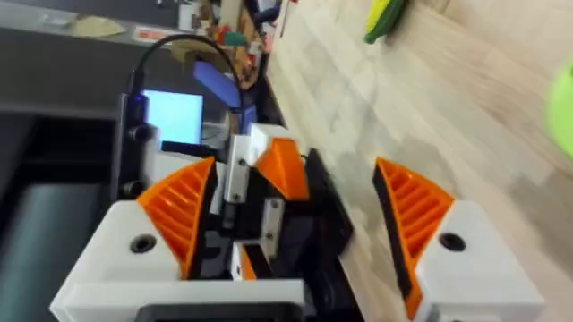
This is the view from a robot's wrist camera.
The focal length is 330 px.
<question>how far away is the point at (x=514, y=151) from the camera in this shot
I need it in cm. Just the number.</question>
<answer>25.9</answer>
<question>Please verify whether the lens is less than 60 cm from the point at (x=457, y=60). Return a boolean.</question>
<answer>true</answer>
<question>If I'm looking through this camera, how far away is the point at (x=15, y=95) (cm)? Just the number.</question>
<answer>313.6</answer>
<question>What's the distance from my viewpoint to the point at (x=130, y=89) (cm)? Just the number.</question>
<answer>35.7</answer>
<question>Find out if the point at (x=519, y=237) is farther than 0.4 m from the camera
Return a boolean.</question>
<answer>false</answer>
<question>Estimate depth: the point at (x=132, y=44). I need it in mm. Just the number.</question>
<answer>3365</answer>
